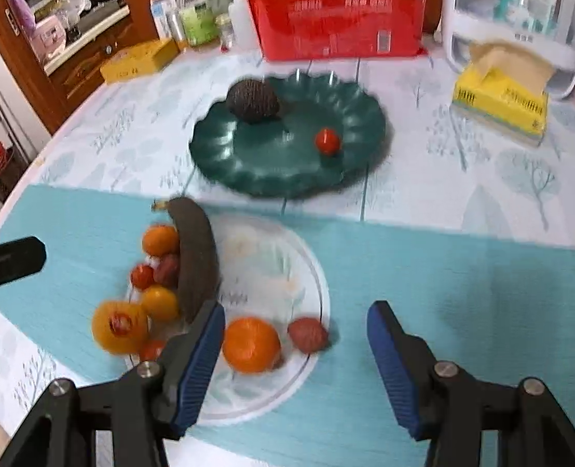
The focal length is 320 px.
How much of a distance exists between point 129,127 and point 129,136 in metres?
0.030

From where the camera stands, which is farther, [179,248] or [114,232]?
[114,232]

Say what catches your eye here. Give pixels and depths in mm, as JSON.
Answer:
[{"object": "yellow pear-shaped fruit", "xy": [121, 327], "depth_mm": 228}, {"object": "dark green scalloped plate", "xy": [263, 163], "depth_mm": 357}, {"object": "dark avocado", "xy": [253, 101], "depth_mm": 366}, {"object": "small tomato", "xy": [327, 141], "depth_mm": 333}, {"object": "white plate", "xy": [289, 386], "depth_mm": 226}, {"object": "dark overripe banana", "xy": [196, 257], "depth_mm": 270}]

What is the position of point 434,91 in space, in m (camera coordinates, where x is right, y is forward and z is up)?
(0.219, 0.402, 0.211)

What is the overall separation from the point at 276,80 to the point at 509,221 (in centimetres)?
36.3

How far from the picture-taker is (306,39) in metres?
0.452

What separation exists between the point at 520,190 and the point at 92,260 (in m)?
0.503

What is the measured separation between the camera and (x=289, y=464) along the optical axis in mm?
191

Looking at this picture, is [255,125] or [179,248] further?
[255,125]

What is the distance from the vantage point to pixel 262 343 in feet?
0.706

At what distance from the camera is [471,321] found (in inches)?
8.88

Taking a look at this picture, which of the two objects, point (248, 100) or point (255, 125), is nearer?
point (248, 100)

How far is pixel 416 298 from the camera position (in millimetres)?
247

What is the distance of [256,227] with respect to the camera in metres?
0.314

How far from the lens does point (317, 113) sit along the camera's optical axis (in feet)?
1.286

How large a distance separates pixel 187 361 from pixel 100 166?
0.459 m

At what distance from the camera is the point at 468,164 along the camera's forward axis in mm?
315

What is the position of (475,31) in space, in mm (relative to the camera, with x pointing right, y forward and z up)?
(278, 340, 299)
